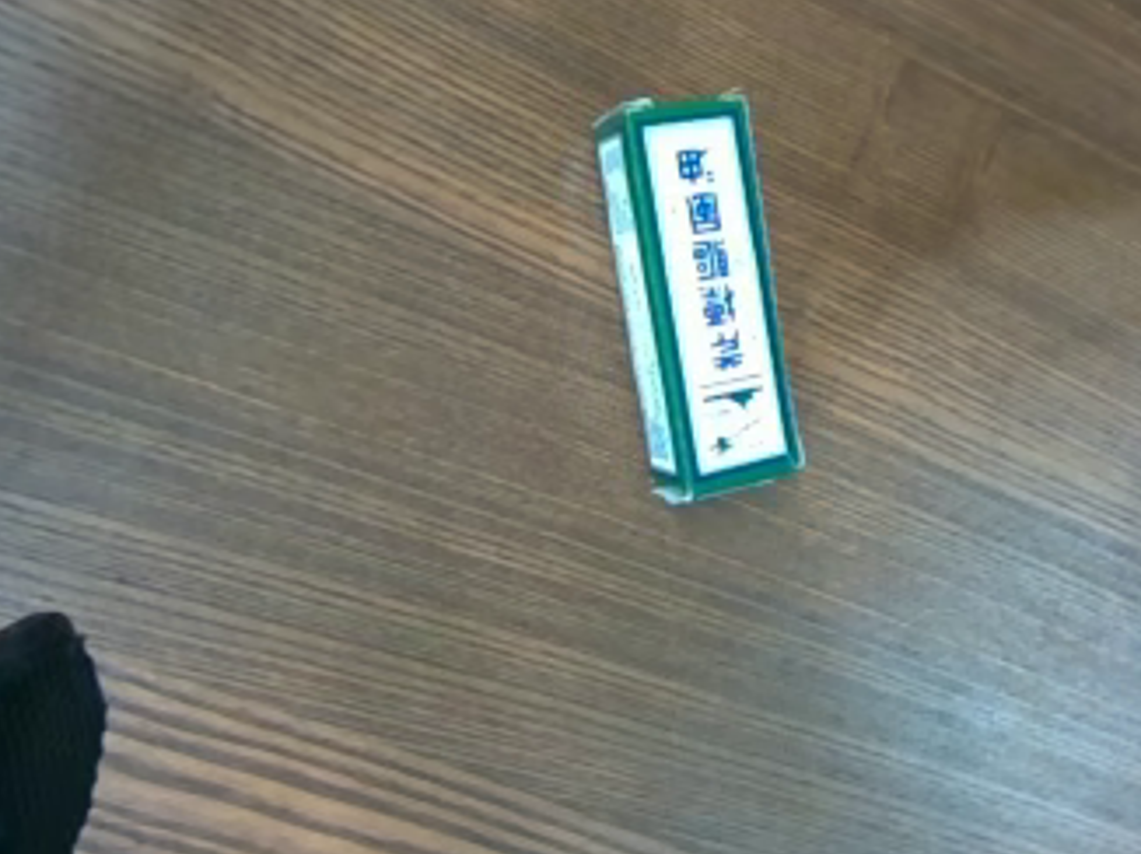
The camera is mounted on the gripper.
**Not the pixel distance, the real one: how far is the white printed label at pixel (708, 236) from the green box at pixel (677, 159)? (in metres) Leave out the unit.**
0.020

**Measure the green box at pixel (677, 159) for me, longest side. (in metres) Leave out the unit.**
0.092

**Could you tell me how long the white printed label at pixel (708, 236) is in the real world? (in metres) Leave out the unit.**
0.084

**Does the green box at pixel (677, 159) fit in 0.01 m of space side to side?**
No.

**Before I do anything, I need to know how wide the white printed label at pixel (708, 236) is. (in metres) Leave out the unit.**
0.022

